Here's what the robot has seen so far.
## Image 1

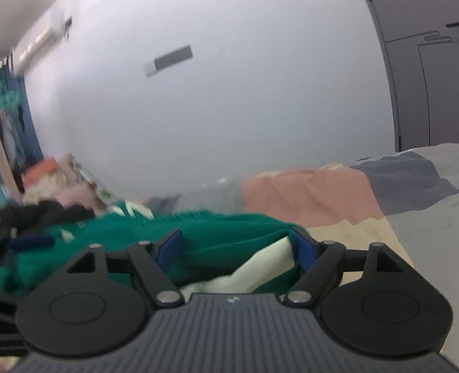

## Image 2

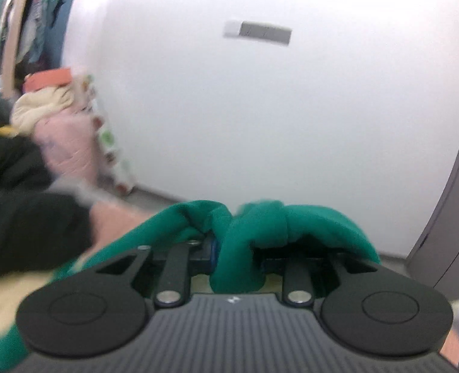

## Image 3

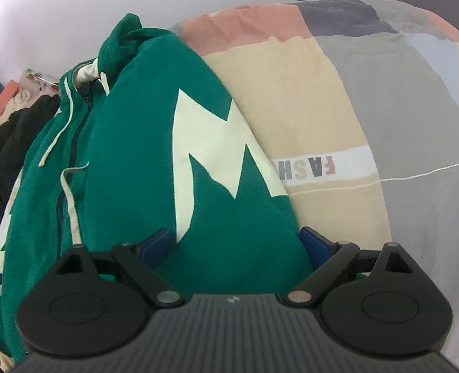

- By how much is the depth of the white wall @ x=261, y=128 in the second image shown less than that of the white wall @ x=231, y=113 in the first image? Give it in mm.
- 234 mm
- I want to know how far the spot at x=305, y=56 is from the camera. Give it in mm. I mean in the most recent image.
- about 242 mm
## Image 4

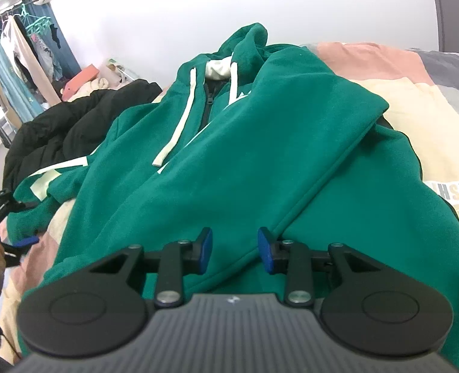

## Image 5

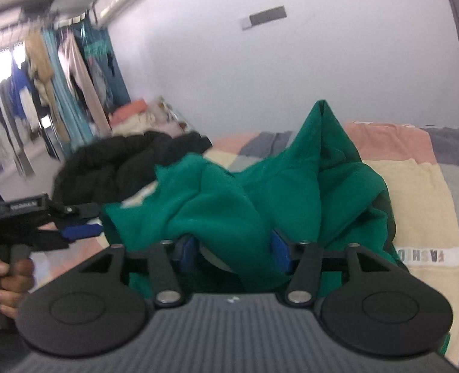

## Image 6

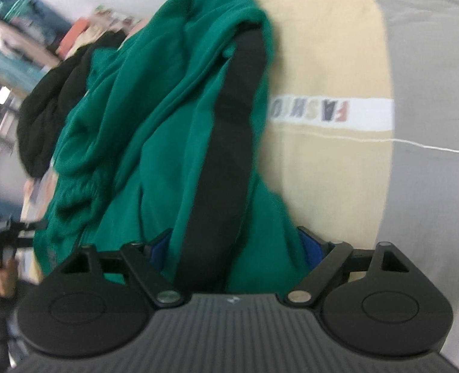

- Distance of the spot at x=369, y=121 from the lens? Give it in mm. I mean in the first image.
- about 1251 mm
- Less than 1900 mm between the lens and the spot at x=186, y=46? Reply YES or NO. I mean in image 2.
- YES
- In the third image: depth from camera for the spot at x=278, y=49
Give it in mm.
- about 261 mm
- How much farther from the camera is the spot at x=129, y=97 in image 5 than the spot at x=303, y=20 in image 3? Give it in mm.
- 1836 mm
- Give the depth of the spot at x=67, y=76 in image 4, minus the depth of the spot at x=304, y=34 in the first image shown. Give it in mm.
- 352 mm
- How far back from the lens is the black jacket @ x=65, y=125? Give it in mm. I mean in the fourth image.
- about 574 mm
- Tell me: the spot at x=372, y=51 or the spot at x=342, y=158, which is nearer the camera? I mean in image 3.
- the spot at x=342, y=158
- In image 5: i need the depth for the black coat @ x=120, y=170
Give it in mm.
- about 670 mm
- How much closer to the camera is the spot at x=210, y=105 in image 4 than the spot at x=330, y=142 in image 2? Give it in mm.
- 672 mm
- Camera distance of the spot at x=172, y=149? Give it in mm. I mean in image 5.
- about 711 mm
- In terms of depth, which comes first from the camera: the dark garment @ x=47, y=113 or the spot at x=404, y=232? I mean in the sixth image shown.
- the spot at x=404, y=232
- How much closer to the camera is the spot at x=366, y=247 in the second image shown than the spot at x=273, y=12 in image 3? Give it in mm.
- 212 mm
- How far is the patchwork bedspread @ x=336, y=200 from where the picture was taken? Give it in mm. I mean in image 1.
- about 330 mm
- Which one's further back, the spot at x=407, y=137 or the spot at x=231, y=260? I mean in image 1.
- the spot at x=407, y=137
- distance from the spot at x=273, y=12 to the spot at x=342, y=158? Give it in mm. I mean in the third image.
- about 298 mm
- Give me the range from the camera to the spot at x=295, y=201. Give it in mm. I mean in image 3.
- about 170 mm
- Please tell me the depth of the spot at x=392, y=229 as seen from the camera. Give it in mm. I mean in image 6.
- about 107 mm
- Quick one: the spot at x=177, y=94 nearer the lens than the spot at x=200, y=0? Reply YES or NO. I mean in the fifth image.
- NO
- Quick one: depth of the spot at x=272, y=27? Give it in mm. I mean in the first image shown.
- about 1085 mm
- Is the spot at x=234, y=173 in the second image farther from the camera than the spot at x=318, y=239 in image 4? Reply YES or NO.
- YES
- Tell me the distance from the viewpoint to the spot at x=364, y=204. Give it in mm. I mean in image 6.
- about 121 mm
